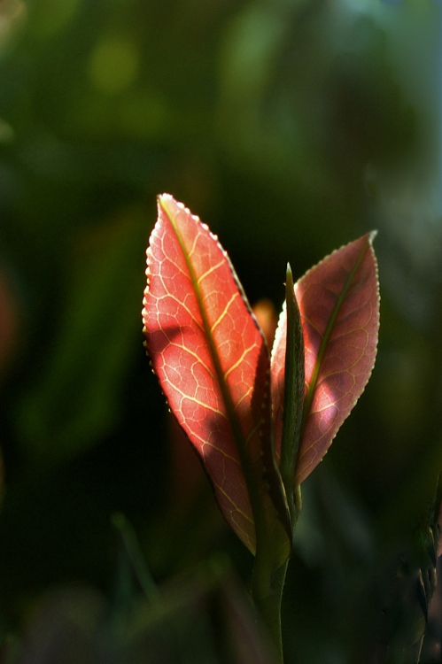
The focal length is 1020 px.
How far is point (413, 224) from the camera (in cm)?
15.1
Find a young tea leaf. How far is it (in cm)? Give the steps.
Position in the image: (206, 357)
Opposite edges: (166, 195), (252, 551)
Size in pixels = √((252 − 166)² + (551 − 195)²) = 366 px
Real size ≈ 4.4 cm
Depth = focal length × real size / size in pixels = 1020 × 4.4 / 366 = 12.3 cm
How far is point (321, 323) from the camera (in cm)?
13.2
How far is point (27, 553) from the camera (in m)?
0.13
